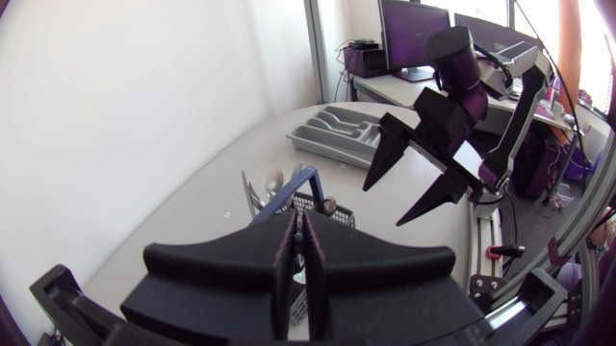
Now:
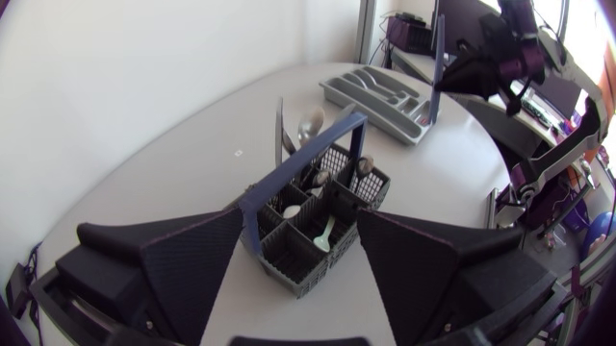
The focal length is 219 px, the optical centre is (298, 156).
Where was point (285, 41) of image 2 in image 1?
[249, 100]
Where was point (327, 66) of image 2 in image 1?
[293, 114]
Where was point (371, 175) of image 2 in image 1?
[337, 212]
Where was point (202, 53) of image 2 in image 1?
[177, 128]
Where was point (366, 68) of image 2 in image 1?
[327, 108]
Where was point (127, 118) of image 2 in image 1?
[123, 197]
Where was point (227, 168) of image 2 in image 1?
[219, 229]
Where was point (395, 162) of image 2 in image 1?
[366, 191]
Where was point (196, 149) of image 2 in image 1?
[190, 217]
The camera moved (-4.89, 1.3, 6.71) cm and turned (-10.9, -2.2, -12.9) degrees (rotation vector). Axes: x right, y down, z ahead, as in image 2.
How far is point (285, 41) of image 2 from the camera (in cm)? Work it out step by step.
In image 1: (249, 100)
Lens distortion: too large to triangulate
Depth ≈ 84.1 cm
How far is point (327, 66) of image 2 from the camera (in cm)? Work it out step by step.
In image 1: (293, 114)
Lens distortion: too large to triangulate
Depth ≈ 91.6 cm
